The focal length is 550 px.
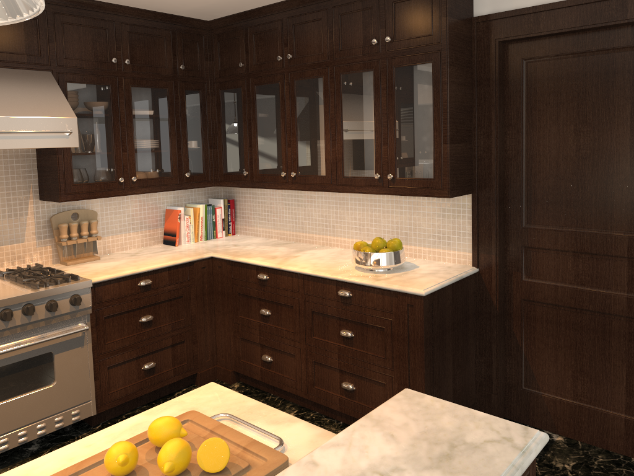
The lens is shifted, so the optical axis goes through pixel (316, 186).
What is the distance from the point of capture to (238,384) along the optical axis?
380 cm

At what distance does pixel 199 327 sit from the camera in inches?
149

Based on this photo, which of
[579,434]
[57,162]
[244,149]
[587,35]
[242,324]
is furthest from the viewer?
[244,149]

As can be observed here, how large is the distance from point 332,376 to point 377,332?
1.55 ft

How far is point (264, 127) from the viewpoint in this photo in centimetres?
384

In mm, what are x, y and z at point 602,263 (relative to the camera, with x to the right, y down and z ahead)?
(1480, 401, 2837)

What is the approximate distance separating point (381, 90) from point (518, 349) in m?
1.69

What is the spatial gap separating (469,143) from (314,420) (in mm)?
1874

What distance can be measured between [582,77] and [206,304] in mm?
2745

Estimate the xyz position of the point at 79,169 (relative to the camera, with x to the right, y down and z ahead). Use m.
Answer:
(-1.49, -0.11, 3.43)

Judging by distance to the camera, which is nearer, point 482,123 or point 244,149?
point 482,123

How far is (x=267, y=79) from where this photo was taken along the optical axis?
3.78 meters

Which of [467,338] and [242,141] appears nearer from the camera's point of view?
[467,338]

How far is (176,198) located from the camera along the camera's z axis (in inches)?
170

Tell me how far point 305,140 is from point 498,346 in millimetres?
1716

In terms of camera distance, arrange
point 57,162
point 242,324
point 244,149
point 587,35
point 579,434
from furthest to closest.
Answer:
point 244,149
point 242,324
point 57,162
point 579,434
point 587,35

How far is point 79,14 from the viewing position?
3.39 meters

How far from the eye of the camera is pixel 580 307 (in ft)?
9.55

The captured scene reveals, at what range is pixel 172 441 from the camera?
1.23m

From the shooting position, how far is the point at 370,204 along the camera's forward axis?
3.66m

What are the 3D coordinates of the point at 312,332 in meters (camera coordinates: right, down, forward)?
(-0.03, 0.87, 3.27)

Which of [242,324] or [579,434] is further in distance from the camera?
[242,324]

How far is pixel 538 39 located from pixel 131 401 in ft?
10.6
